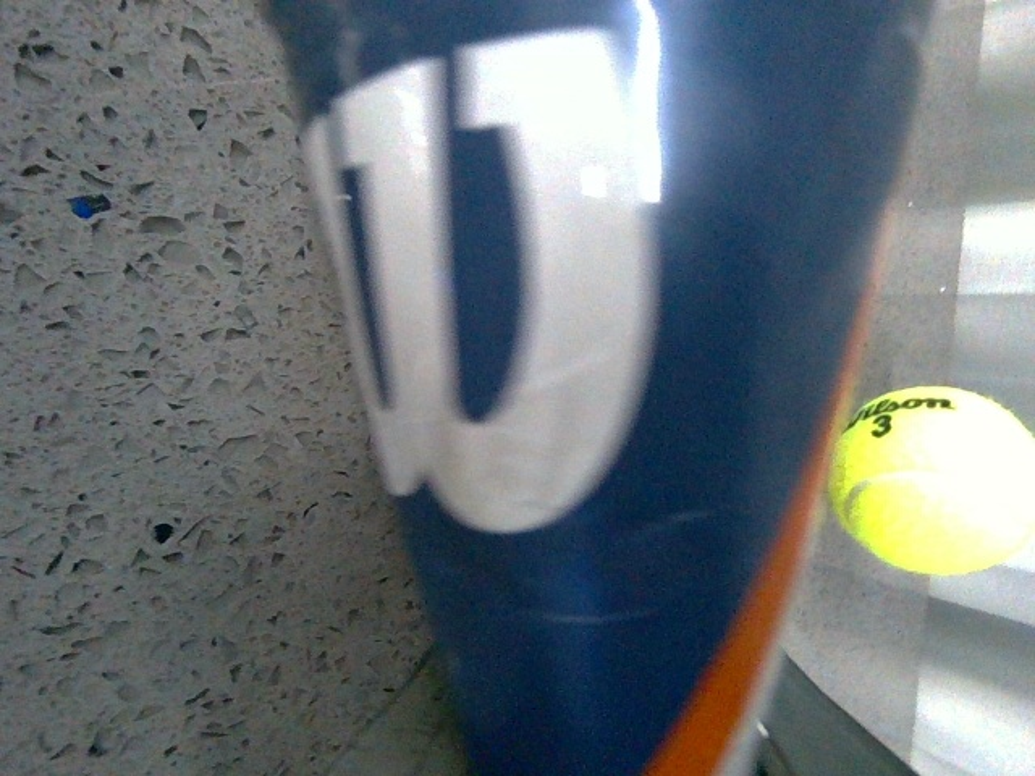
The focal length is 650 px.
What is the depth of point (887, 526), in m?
0.22
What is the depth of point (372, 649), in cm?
11.1
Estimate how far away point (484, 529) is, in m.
0.09
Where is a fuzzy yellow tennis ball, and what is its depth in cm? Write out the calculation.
Pixel: (933, 479)
Edge pixels: (931, 387), (931, 576)
Size in the image = 576 − 387 = 189 px
True size ≈ 6.7 cm
Distance = focal length × true size / size in the image = 650 × 6.7 / 189 = 23.0 cm
